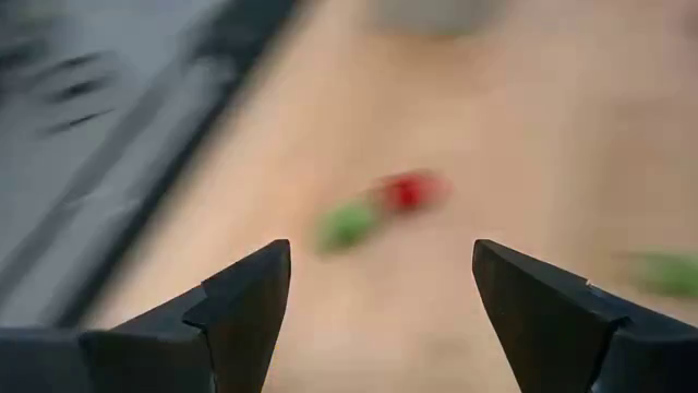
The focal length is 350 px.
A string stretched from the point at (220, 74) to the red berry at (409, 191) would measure twenty-five centimetres.
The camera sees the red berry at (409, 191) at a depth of twenty-six centimetres.
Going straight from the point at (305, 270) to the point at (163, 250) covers twelve centimetres.
